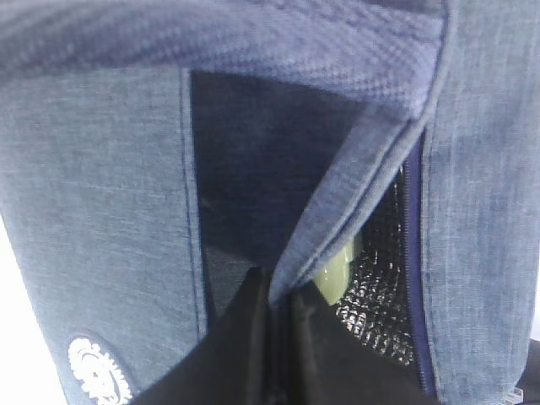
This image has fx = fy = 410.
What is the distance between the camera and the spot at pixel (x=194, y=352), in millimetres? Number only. 77
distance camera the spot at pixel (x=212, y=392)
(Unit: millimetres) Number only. 63
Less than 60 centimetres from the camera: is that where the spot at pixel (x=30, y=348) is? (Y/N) Y
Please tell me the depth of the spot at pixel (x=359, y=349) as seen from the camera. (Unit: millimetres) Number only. 78
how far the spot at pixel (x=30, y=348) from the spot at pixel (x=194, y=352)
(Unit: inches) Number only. 10
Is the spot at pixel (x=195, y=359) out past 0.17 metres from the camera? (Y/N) N
